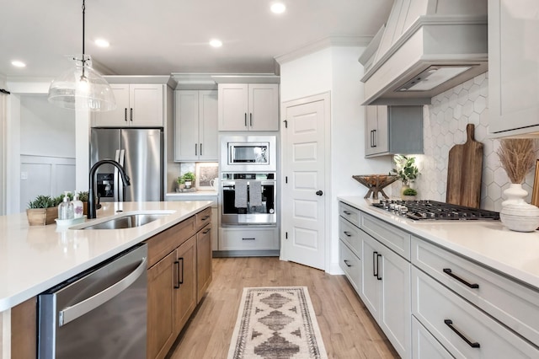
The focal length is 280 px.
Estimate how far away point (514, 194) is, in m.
1.267
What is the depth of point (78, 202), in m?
1.517
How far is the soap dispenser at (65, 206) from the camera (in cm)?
144.3
